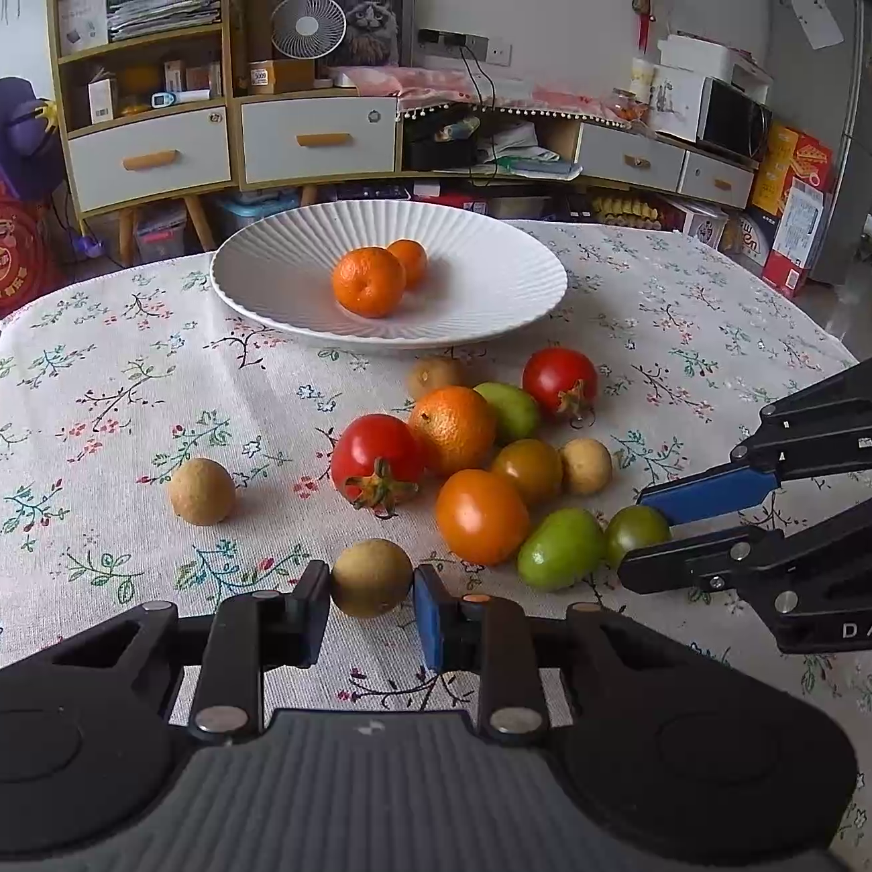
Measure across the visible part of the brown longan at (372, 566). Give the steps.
Real size ≈ 2.4 cm
Endpoints: (372, 538), (372, 617)
Apparent size = 617 - 538 = 79 px
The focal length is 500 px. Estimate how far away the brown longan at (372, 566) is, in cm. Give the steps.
Depth = focal length × real size / apparent size = 500 × 2.4 / 79 = 15.2 cm
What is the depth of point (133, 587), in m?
0.167
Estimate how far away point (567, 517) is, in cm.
16.6
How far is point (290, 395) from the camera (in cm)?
24.5
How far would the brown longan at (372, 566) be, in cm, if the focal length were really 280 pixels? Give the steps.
Depth = focal length × real size / apparent size = 280 × 2.4 / 79 = 8.5 cm
